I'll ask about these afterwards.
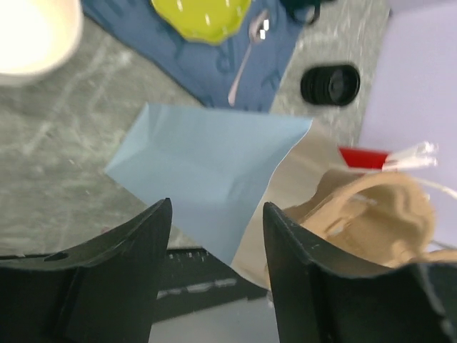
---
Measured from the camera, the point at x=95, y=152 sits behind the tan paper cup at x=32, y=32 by 0.186m.
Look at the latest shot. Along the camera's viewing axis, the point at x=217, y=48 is 0.444m out.
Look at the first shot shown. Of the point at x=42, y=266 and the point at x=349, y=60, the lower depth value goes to the point at x=42, y=266.
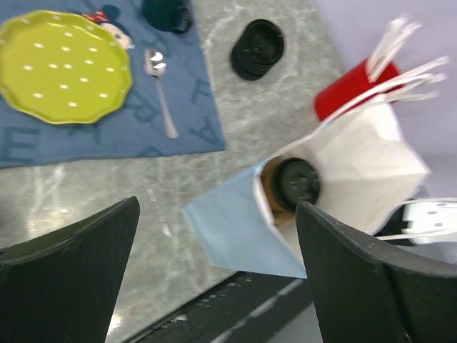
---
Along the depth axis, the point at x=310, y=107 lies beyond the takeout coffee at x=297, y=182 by 0.227m.
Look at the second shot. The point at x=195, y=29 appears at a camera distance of 0.571m.
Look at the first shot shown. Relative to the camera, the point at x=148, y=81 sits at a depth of 0.386m.
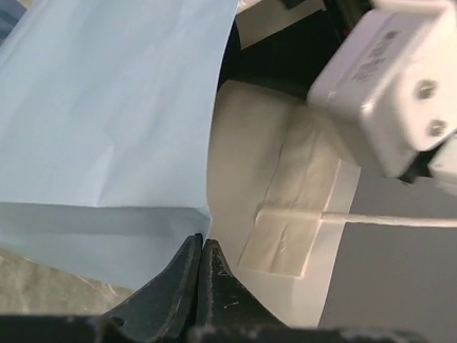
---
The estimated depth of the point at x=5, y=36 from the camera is 0.396m.
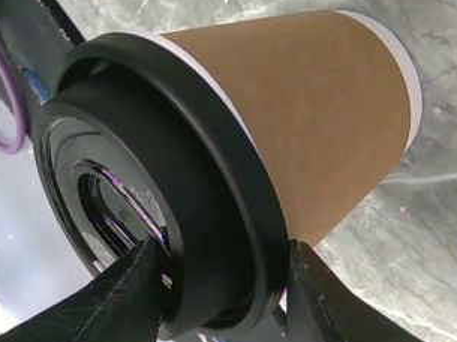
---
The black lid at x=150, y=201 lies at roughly 0.139m from the camera.
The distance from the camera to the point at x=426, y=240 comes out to 0.221m.
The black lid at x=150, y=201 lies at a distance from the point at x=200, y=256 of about 0.019m.
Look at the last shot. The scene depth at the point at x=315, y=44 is 0.170m.
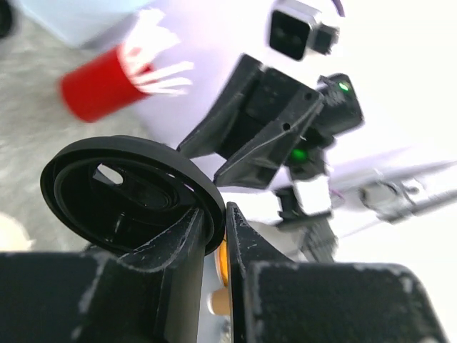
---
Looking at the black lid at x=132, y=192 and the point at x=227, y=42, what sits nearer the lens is the black lid at x=132, y=192.
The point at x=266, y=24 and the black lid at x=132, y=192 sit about 0.612m from each other.
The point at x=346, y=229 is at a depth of 0.969m.
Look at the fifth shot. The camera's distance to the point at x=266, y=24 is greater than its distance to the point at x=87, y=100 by 0.114m.
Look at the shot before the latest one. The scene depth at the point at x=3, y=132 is 0.484m.
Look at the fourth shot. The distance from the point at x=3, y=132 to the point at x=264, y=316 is 0.394m.
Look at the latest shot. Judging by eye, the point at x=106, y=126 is 0.623m from the camera.
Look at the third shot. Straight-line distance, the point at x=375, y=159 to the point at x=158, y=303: 0.090m.
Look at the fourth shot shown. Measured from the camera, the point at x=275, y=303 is 0.144m away.
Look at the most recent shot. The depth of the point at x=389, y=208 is 0.714m.
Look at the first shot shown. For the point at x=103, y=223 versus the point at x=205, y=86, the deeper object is the point at x=205, y=86.
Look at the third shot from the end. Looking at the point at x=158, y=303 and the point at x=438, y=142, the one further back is the point at x=438, y=142.
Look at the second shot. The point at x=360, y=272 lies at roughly 0.077m from the camera.
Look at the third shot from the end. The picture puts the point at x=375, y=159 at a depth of 0.141m.
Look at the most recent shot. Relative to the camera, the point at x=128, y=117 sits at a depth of 0.711m.
